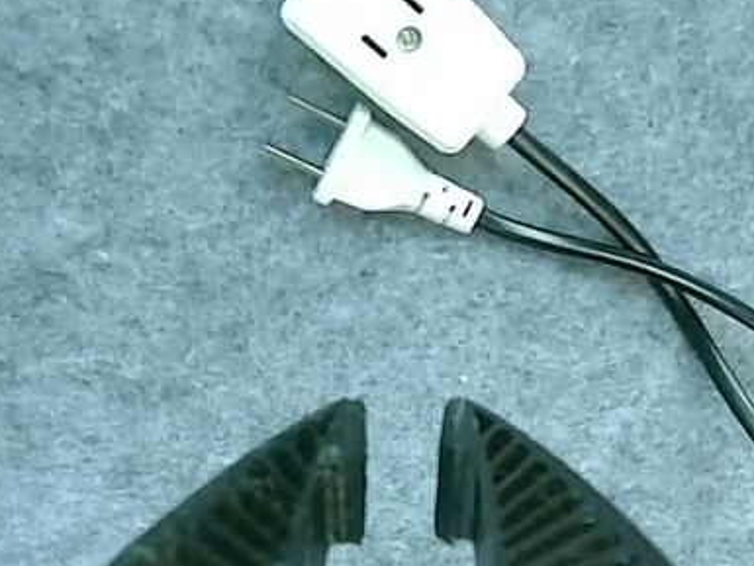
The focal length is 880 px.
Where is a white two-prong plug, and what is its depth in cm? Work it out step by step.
Location: (375, 175)
Edge pixels: (348, 204), (399, 139)
Apparent size = sqrt((399 - 348)^2 + (204 - 139)^2) = 83 px
Physical size ≈ 1.9 cm
Depth = focal length * physical size / apparent size = 880 * 1.9 / 83 = 20.1 cm
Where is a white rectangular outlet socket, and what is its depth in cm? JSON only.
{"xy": [375, 4], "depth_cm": 18.5}
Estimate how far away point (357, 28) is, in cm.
18.6
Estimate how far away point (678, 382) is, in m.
0.234
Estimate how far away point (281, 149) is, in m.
0.211
